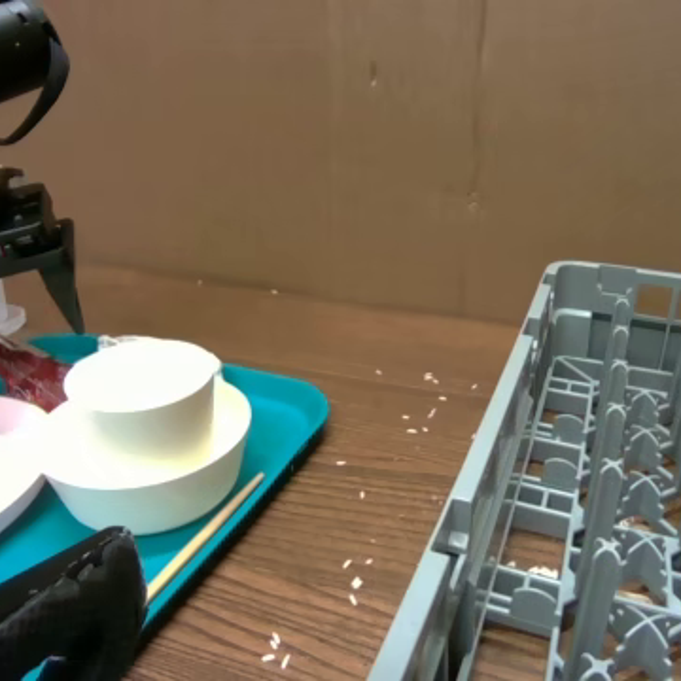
### In gripper-forward terms, how far away is the white dish at pixel (x=137, y=386) from the tips?
(A) 128 millimeters
(B) 211 millimeters
(B)

### Is the separation between the teal tray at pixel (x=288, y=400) and the tool tip below 800 millimeters?
(A) No
(B) Yes
(B)

### Identify whether the white dish at pixel (x=137, y=386) is left or right of the gripper in the image.
(A) right
(B) left
(B)

